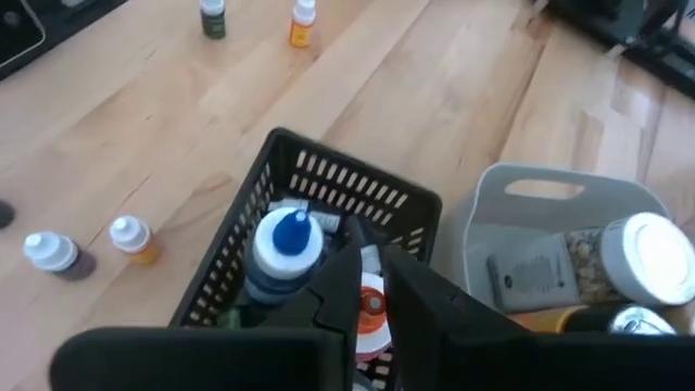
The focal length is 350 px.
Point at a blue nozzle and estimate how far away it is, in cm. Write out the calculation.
Location: (293, 228)
Opposite edges: (292, 213), (292, 254)
Apparent size = 254 − 213 = 41 px
True size ≈ 1.6 cm
Depth = focal length × true size / apparent size = 350 × 1.6 / 41 = 13.7 cm
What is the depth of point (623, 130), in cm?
37.3
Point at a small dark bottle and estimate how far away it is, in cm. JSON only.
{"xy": [211, 26], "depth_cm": 28.0}
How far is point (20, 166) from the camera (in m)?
0.216
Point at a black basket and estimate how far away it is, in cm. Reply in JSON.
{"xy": [300, 169], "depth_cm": 22.1}
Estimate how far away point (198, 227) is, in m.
0.228
